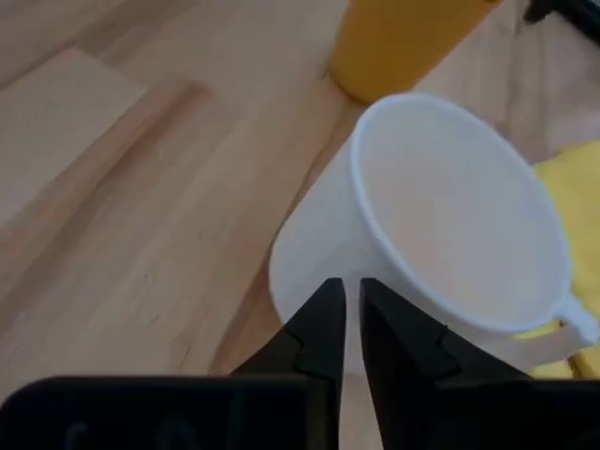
How far do you reckon pixel [234, 349] is from pixel [363, 38]? Give it in meters. -> 0.195 m
Does the gap between the lens and pixel [543, 189] exceed 0.3 m? (Y/N) -> N
Please report the distance between the lens and pixel [363, 38]. Give it in meters. -> 0.247 m
